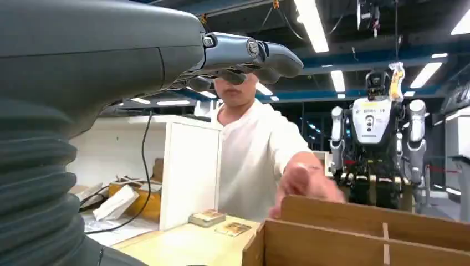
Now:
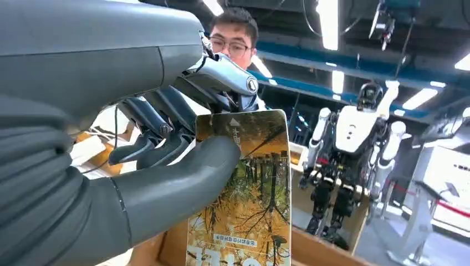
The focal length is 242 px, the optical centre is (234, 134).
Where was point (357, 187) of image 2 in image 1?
[394, 177]
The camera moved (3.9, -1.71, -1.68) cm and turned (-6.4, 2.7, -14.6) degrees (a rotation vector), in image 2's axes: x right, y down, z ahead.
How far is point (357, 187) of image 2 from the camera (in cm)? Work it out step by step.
In image 1: (394, 177)
Lens distortion: small
Corrected for the turn = (394, 177) rotated by (6.4, -2.7, 14.6) degrees = (363, 184)
Shift in x = 363 - 357 = 6 px, too small to triangulate
Depth by eye ≈ 166.6 cm
